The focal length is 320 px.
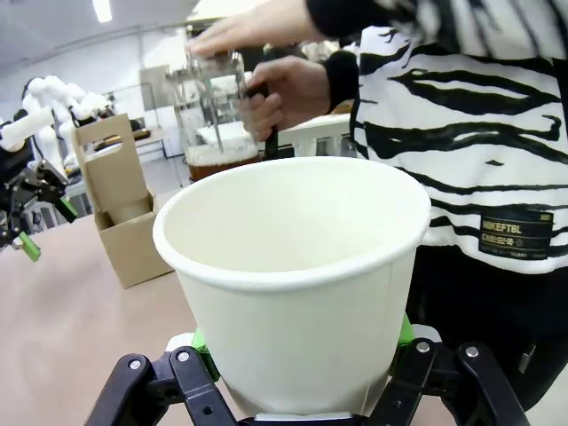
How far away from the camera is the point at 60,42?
13.051ft

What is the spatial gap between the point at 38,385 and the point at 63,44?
251.49 inches

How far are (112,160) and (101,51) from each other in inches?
252.38

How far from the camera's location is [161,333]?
32.1cm

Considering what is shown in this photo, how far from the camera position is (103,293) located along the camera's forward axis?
399mm

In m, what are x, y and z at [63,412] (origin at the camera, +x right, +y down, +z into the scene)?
(-0.210, 0.183, 0.216)

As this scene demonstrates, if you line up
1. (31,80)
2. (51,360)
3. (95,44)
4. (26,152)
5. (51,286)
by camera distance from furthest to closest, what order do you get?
(95,44), (31,80), (51,286), (26,152), (51,360)

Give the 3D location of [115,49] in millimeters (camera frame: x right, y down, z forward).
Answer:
(-3264, -3325, 5055)

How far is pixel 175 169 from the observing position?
470.6 cm

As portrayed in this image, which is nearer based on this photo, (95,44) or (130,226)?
(130,226)

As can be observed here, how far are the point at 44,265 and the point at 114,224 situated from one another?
193mm

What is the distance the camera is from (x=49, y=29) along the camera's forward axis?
10.191ft

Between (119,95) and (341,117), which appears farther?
(119,95)

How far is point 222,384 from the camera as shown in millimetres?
252

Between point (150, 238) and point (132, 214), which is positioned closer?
point (150, 238)

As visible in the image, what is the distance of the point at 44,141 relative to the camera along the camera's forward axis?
1552mm

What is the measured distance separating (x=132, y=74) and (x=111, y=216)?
6255mm

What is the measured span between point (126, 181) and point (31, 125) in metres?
0.19

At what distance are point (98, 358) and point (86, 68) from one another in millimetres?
6607

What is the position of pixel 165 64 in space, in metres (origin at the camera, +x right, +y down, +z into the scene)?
(-2.353, -3.102, 5.607)

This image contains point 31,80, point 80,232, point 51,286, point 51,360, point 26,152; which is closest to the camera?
point 51,360

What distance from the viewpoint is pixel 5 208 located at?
11.84 inches

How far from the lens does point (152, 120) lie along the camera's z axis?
5.74 metres
